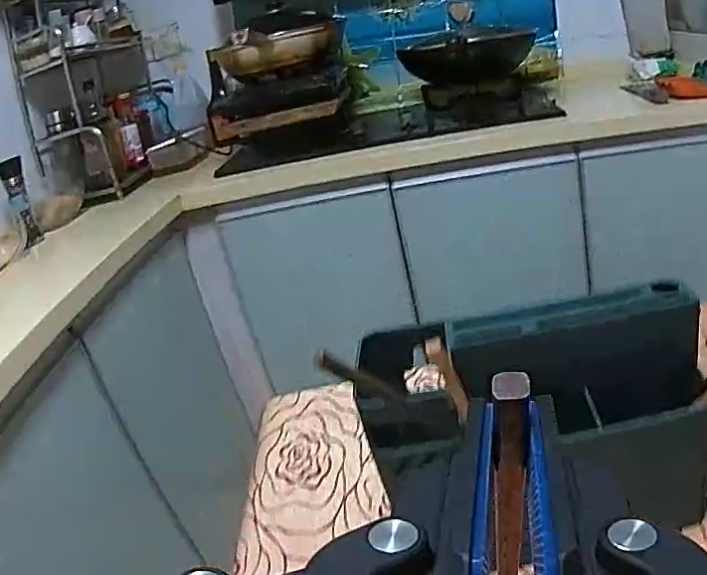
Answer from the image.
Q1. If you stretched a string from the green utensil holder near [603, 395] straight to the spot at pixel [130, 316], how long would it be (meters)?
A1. About 0.832 m

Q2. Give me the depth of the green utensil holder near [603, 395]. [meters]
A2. About 0.358 m

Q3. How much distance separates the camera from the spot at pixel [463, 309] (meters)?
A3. About 1.248 m

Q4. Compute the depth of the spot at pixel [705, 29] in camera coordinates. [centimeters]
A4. About 116.8 cm

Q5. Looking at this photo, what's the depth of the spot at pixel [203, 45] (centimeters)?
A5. About 160.5 cm

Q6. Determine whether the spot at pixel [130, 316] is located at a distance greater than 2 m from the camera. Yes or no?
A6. No

